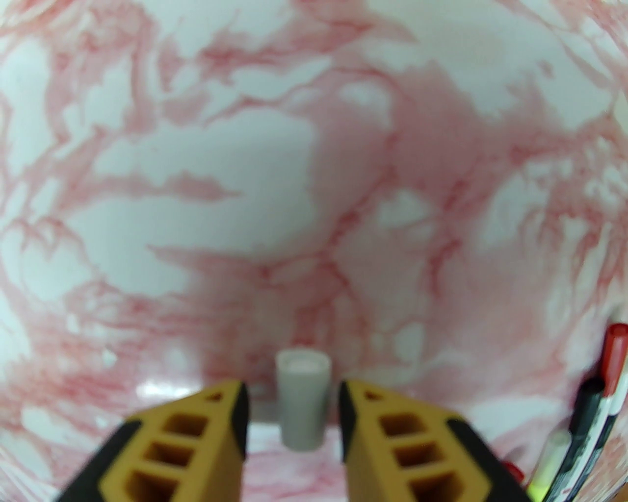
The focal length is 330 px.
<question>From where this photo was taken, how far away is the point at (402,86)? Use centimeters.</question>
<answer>9.1 centimeters</answer>
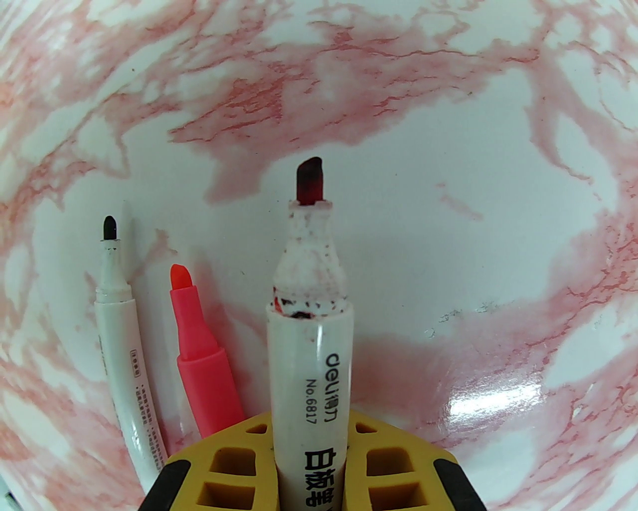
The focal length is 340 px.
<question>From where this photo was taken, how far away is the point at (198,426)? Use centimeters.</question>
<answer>9.1 centimeters</answer>
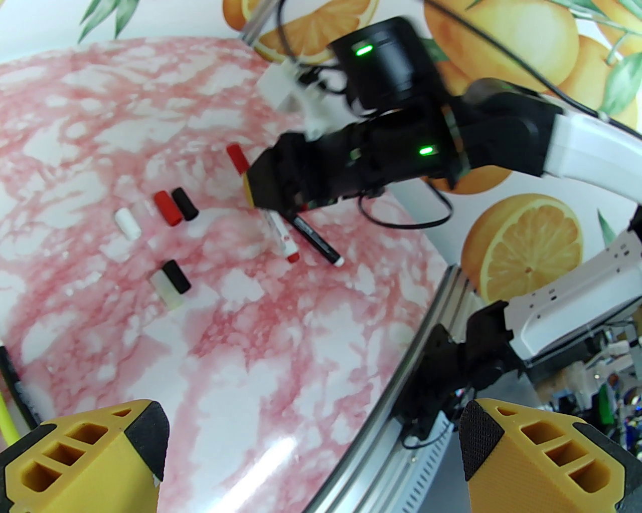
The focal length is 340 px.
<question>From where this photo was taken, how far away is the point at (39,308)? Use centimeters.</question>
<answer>20.5 centimeters</answer>
